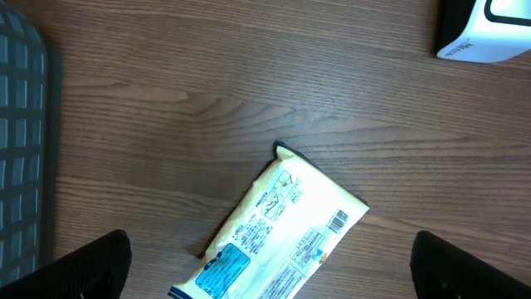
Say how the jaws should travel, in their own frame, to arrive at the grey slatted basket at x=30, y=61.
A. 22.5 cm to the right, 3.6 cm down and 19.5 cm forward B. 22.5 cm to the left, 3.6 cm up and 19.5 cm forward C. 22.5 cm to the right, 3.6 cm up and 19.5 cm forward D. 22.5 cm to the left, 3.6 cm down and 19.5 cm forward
B

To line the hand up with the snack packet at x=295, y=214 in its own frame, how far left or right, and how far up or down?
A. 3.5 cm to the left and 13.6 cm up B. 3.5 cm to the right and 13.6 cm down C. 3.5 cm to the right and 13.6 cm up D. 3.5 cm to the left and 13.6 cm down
B

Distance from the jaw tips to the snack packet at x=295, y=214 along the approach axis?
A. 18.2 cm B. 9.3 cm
A

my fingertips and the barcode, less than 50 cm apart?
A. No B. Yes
B

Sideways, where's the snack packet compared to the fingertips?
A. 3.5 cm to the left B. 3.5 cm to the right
B

